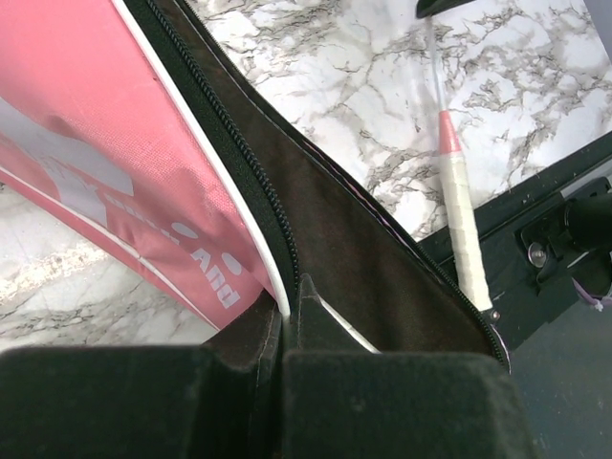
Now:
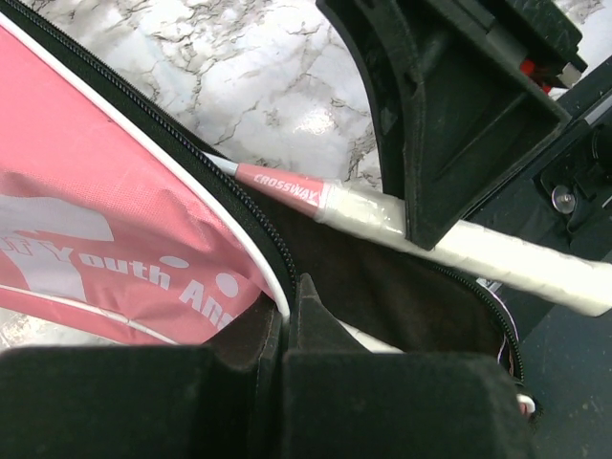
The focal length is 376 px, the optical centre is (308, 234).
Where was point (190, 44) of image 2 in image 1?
[252, 57]
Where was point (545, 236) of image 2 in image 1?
[518, 283]
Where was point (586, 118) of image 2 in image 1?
[562, 191]
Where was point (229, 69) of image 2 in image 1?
[281, 85]
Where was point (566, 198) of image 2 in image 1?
[539, 254]
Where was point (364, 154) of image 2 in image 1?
[381, 182]
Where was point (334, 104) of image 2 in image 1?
[362, 134]
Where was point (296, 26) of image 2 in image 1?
[341, 63]
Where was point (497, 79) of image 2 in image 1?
moved
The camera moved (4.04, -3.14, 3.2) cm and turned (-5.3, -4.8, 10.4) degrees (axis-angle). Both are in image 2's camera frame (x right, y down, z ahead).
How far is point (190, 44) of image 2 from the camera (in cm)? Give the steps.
Same point in image 1: (252, 57)
Lens distortion: small
With the camera's turn undone = (252, 57) rotated by (5.3, 4.8, -10.4) degrees = (247, 26)
Shift in x = 247 - 190 = 57 px
Pixels from centre = 247 - 308 = -61 px
Depth = (focal length * move right - pixels from centre * move ahead) / shift = (376 * 4.04 - (-61) * 3.2) / 57 = (1519.04 - (-195.2)) / 57 = 1714.24 / 57 = 30.1 cm
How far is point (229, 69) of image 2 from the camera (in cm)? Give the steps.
Same point in image 1: (281, 85)
Lens distortion: small
With the camera's turn undone = (281, 85) rotated by (5.3, 4.8, -10.4) degrees = (281, 49)
Shift in x = 281 - 229 = 52 px
Pixels from centre = 281 - 308 = -27 px
Depth = (focal length * move right - pixels from centre * move ahead) / shift = (376 * 4.04 - (-27) * 3.2) / 52 = (1519.04 - (-86.4)) / 52 = 1605.44 / 52 = 30.9 cm
